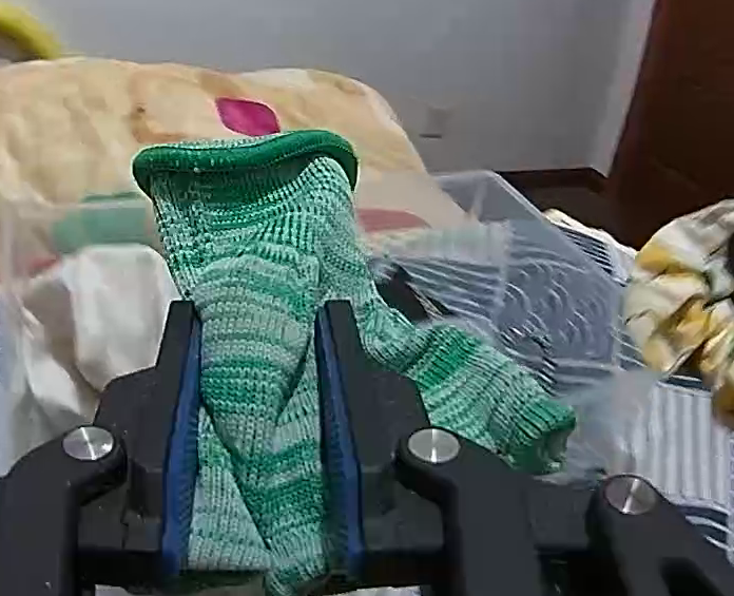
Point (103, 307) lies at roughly 20.5 cm from the camera.
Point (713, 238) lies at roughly 18.2 cm from the camera.
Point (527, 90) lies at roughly 210.7 cm from the camera.
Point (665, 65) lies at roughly 208.9 cm from the camera.
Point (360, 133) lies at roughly 87.0 cm from the camera.
